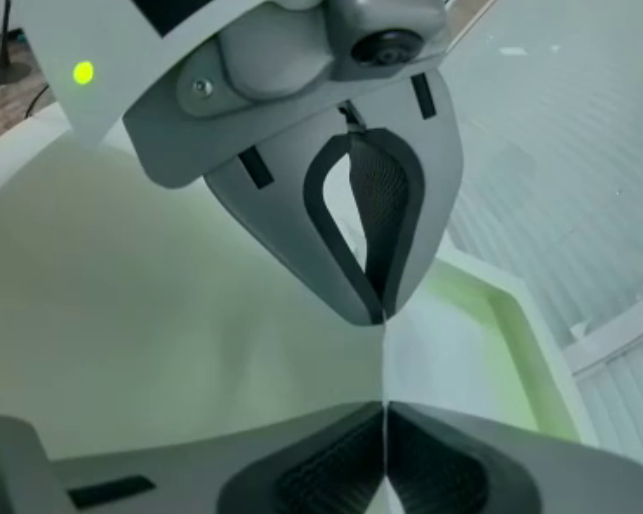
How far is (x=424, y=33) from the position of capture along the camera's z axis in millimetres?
65

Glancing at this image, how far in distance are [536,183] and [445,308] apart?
272 mm

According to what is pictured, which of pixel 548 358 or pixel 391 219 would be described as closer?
pixel 391 219

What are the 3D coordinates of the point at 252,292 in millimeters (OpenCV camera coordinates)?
(-49, 25, 189)

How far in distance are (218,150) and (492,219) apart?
0.42 meters

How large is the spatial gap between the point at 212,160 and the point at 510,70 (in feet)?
2.21

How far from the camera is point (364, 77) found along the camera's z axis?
90 mm

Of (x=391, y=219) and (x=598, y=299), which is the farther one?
(x=598, y=299)

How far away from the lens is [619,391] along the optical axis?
131 millimetres

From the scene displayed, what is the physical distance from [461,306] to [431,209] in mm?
171

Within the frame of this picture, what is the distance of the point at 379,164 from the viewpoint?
125mm

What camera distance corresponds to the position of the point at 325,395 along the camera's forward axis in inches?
6.09

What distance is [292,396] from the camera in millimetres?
149

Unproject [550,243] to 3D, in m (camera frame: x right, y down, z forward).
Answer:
(0.297, -0.023, 0.263)

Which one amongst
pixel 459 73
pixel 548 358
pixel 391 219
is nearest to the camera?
pixel 391 219

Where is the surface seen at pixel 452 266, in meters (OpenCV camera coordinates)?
(0.122, 0.008, 0.225)

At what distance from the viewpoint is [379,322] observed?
137mm

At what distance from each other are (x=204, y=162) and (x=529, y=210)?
1.333 feet

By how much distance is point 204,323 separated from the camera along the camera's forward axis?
164 millimetres

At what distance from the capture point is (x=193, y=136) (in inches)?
3.67

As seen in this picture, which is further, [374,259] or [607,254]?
[607,254]

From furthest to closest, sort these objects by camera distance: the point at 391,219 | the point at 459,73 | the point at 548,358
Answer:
1. the point at 459,73
2. the point at 548,358
3. the point at 391,219

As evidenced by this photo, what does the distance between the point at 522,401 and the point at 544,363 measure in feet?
0.14
